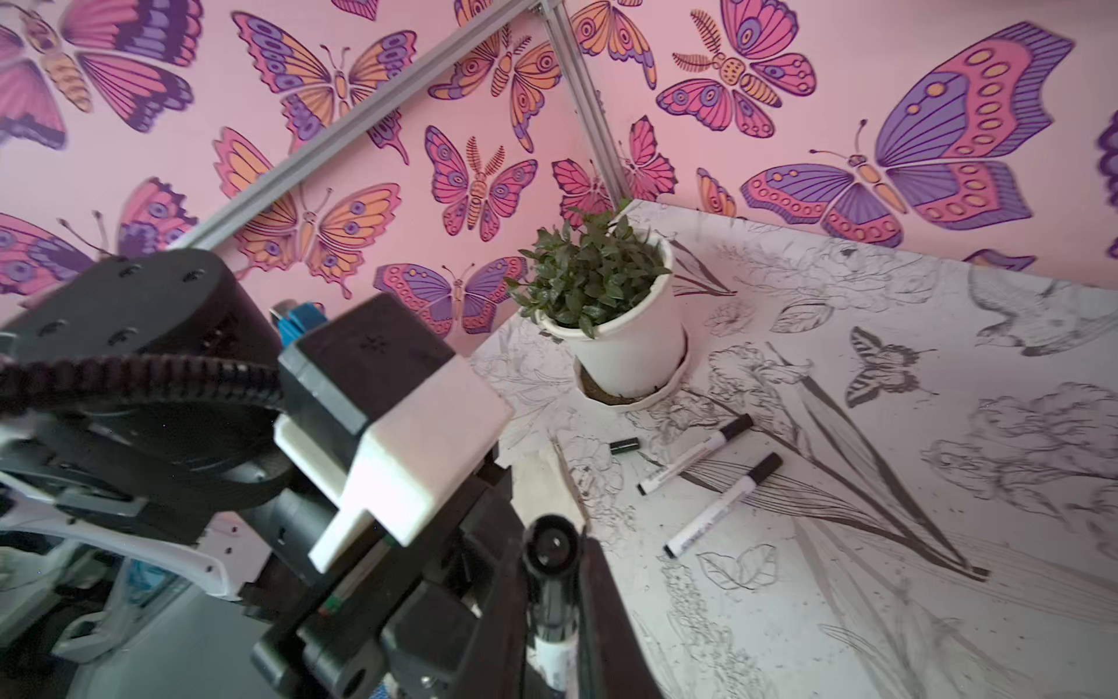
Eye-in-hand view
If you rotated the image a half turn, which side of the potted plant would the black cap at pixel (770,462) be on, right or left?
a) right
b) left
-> b)
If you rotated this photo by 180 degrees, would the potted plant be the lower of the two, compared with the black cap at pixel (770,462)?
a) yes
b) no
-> a)
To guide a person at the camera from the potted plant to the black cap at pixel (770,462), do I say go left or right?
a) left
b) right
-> b)
